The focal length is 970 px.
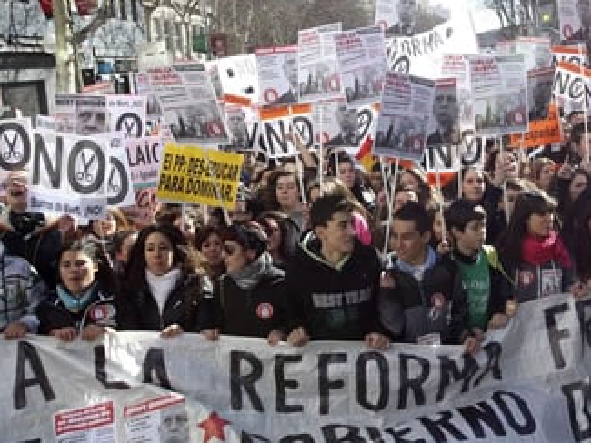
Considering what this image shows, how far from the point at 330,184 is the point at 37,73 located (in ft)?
81.6

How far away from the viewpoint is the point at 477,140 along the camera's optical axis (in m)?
10.1

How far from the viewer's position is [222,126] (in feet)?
23.6

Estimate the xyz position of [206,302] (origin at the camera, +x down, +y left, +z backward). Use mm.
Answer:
(433, 472, -5238)

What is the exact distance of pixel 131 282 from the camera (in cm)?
537

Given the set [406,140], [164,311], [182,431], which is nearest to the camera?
[182,431]

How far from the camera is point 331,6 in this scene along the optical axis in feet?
234

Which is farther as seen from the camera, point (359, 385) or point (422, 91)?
point (422, 91)

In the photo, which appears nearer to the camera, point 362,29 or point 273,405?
point 273,405

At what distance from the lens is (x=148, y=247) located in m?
5.32

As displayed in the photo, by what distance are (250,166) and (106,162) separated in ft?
18.3

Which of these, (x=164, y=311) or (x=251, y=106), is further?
(x=251, y=106)

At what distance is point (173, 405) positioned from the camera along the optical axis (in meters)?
4.31

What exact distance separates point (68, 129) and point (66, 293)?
3.16m

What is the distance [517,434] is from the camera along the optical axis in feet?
14.5

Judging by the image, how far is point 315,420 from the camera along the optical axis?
178 inches

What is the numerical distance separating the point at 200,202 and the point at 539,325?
263cm

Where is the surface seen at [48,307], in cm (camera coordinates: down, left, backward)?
(44, 124, -503)

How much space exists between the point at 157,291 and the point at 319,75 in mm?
4506

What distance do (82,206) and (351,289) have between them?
224 cm

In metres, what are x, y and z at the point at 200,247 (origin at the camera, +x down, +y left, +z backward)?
(0.15, 0.54, -5.67)

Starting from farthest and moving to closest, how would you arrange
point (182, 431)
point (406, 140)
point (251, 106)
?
point (251, 106), point (406, 140), point (182, 431)

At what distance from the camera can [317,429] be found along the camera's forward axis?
447 centimetres
